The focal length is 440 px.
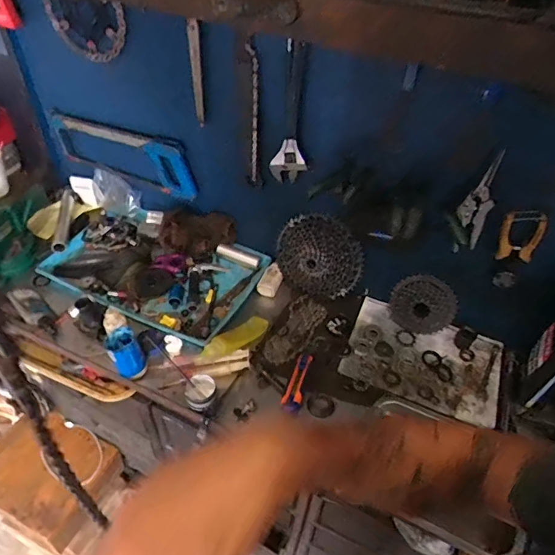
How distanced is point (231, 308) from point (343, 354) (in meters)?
0.265

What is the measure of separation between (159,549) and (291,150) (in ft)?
2.330

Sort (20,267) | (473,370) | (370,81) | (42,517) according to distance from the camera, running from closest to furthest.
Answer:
(370,81)
(473,370)
(20,267)
(42,517)

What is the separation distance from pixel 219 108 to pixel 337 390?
22.80 inches

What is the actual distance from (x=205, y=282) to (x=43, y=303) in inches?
13.49

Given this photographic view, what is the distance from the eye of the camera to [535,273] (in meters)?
0.790

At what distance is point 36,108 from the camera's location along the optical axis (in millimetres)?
1048

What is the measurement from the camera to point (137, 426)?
1.053m

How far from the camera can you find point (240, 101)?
0.801 meters

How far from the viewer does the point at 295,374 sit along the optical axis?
0.815 meters

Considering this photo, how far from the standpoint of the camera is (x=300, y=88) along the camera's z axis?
73.3cm

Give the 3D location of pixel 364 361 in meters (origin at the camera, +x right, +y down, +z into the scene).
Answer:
(0.173, 0.168, 0.882)

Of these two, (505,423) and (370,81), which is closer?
(370,81)

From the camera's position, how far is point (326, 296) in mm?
998

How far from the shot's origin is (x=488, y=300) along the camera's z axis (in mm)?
872

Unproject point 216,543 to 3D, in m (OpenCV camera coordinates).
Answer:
(-0.035, 0.152, 0.251)

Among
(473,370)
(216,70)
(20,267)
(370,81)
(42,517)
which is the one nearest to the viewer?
(370,81)

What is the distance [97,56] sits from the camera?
877mm

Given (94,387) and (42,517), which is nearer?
(94,387)

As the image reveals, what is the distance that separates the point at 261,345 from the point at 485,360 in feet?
1.499

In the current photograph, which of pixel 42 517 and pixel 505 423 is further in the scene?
pixel 42 517

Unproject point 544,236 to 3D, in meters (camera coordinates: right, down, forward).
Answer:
(0.437, -0.068, 0.724)

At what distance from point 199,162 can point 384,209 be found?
41.3 cm
